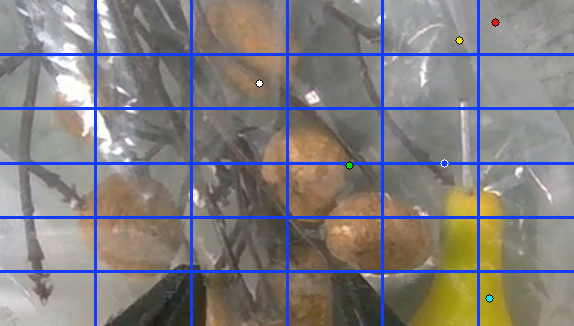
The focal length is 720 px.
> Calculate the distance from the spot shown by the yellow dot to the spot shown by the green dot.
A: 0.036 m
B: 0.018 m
A
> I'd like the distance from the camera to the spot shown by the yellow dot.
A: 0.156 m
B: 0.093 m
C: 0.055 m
A
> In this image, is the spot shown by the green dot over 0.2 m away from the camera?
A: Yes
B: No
B
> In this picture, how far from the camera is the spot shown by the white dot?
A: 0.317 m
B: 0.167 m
B
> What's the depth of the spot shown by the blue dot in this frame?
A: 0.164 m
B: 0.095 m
A
